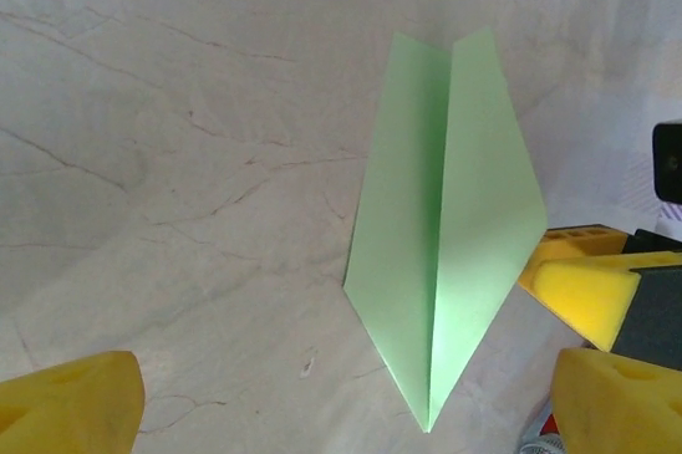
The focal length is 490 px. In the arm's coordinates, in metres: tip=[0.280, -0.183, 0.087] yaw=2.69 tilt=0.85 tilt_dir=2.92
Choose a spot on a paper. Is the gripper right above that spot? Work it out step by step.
Paper: pixel (452, 222)
Going straight down, the gripper lands at: (164, 274)
Gap right in the picture ≈ 0.123 m
Gap up in the picture ≈ -0.013 m, ignoring height (the point only appears above the landing spot because of the viewpoint)
Picture right, in the arm's axes = (cos(yaw), sin(yaw)) = (cos(2.69), sin(2.69)) = (-0.900, 0.436)
Picture up, in the arm's axes = (-sin(yaw), cos(yaw)) = (-0.436, -0.900)
Move = gap right × picture right + gap up × picture up = 0.123 × (-0.900, 0.436) + (-0.013) × (-0.436, -0.900) = (-0.105, 0.065) m
New position = tip + move = (0.280, -0.183) + (-0.105, 0.065) = (0.175, -0.118) m
Length of the move = √((-0.105)² + 0.065²) = 0.123 m
Lined up (within 0.02 m)? 0.123 ≥ 0.02, so no
